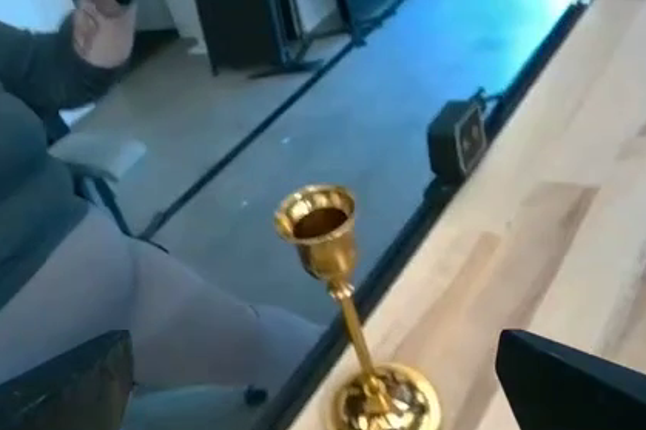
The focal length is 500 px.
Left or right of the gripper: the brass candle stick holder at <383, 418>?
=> The answer is right.
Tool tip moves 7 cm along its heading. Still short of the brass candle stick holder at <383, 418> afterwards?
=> Yep
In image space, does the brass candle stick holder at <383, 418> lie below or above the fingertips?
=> In the photo, the brass candle stick holder at <383, 418> is below the fingertips.
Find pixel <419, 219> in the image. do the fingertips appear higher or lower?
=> In the image, the fingertips appear lower than pixel <419, 219>.
